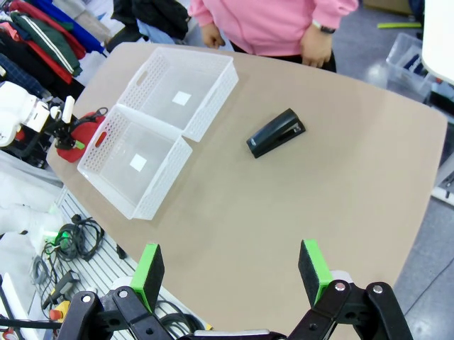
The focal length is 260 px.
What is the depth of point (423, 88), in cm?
118.7
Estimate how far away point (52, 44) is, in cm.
131.4
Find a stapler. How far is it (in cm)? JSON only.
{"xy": [277, 132], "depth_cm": 47.9}
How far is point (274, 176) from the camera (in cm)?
49.9
